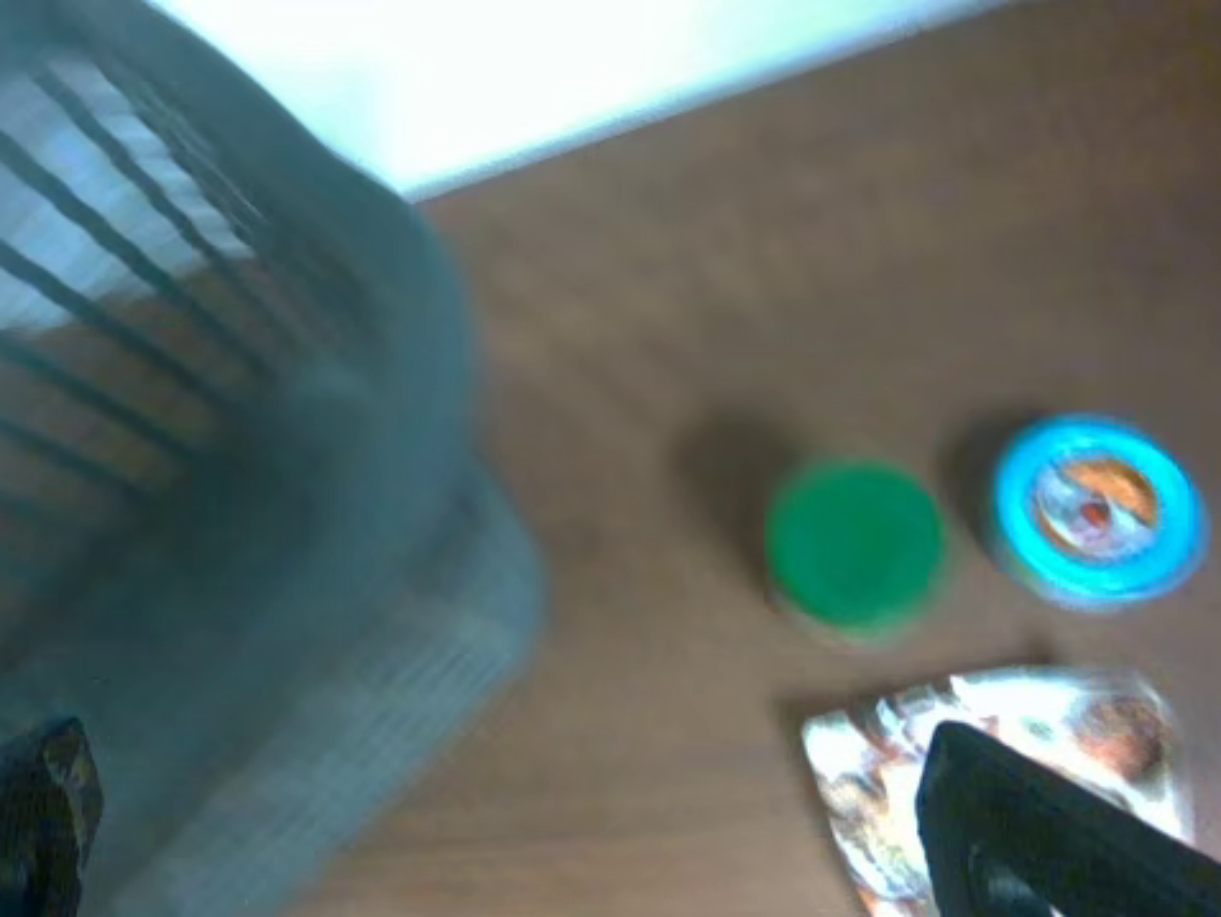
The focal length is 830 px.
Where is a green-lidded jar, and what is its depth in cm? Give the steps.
Position in the image: (856, 522)
Edges: (767, 551), (943, 551)
Apparent size = 943 - 767 = 176 px
True size ≈ 6.5 cm
Depth = focal length * true size / apparent size = 830 * 6.5 / 176 = 30.7 cm
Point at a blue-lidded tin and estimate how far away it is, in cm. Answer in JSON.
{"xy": [1099, 509], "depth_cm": 34.7}
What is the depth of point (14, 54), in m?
0.270
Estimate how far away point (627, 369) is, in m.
0.468
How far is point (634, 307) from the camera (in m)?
0.479
